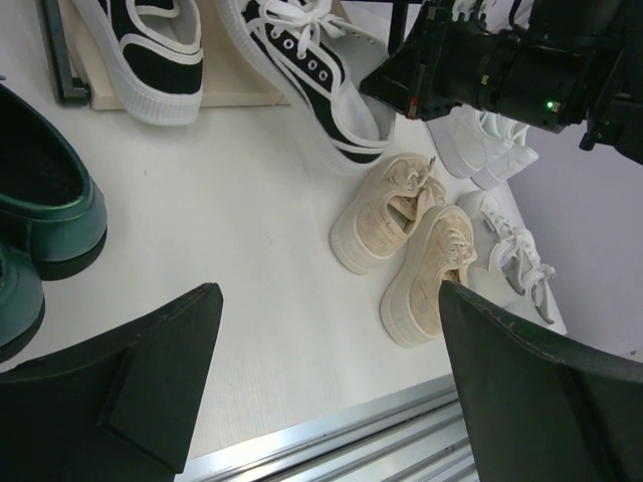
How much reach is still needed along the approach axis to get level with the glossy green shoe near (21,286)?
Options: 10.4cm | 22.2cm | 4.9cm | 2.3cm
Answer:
4.9cm
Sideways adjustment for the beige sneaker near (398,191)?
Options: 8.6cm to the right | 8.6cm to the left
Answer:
8.6cm to the right
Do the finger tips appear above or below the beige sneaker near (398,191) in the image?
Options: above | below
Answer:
below
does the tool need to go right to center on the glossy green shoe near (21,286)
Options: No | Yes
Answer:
No
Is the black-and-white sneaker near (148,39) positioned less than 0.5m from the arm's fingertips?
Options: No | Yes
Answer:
Yes
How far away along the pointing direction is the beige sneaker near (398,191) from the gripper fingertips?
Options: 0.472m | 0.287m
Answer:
0.287m
